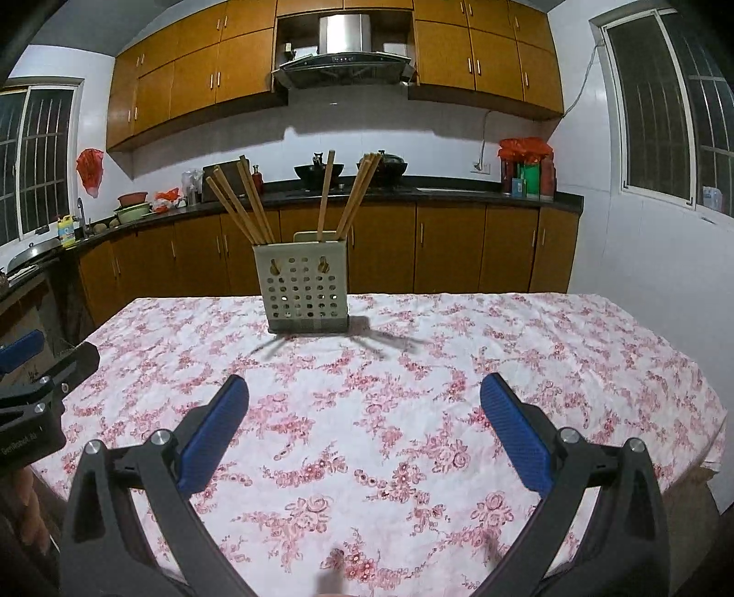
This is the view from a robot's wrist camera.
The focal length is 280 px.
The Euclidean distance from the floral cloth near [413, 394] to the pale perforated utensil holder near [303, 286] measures 21 cm.
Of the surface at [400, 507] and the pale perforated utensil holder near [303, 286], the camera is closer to the surface at [400, 507].
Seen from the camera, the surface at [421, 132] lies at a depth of 176 cm.
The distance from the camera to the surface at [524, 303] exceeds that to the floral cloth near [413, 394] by 21 cm.
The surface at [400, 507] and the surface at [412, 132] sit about 212 cm from each other.
